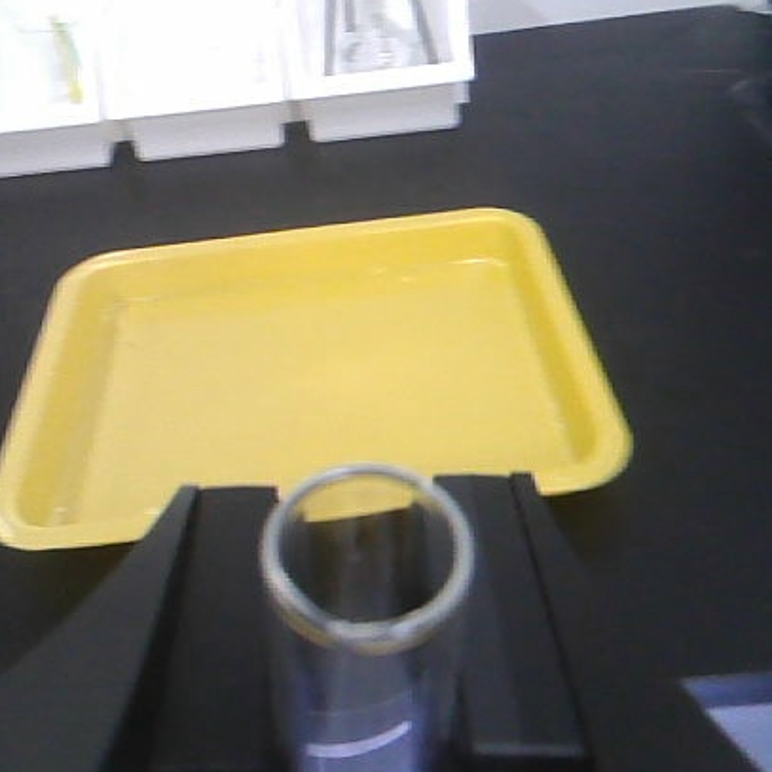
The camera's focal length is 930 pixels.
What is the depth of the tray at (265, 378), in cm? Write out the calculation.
Physical size ~ 33.7 cm
Edges: (16, 407), (589, 342)
Size in the image = sqrt((589 - 16)**2 + (407 - 342)**2) = 577 px
Depth = focal length * physical size / size in the image = 930 * 33.7 / 577 = 54.3 cm
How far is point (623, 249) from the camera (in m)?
0.660
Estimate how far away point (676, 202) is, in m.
0.701
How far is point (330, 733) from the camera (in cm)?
9.0
